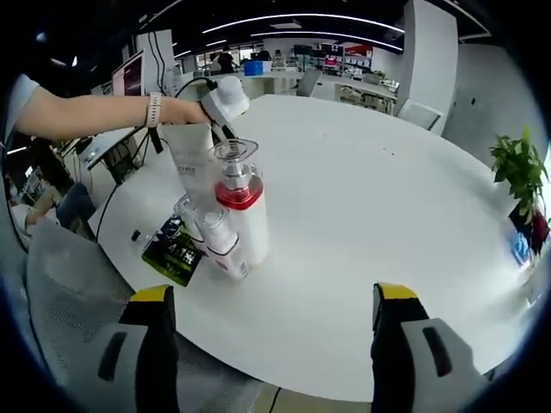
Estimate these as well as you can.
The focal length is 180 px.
<question>Please report the distance between the lens and the surface at (x=244, y=76).</question>
<answer>about 2230 mm</answer>
<question>What distance is there between the surface at (x=209, y=261) and the surface at (x=244, y=76)?</question>
<answer>about 2893 mm</answer>
<question>What's the distance between the surface at (x=422, y=181) and the surface at (x=408, y=175)?</question>
<answer>about 46 mm</answer>
<question>How far does the camera sit from the surface at (x=256, y=201)?</question>
<answer>about 161 mm</answer>
<question>How far away from the viewer does the surface at (x=276, y=287) sit?</question>
<answer>about 214 mm</answer>
